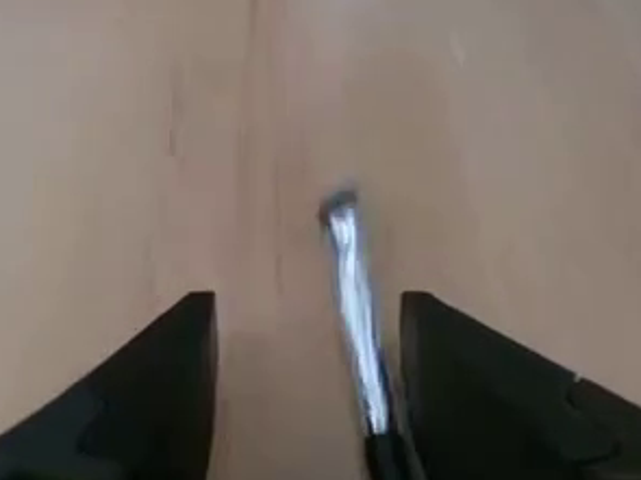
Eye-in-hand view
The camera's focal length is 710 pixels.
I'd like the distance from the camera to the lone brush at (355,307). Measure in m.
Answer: 0.124 meters
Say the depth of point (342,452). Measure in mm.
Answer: 109 millimeters
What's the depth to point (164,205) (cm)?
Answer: 13.6 centimeters
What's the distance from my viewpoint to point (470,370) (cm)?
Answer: 8.2 centimeters
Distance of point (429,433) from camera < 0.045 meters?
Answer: no
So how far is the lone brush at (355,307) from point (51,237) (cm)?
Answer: 5.8 centimeters
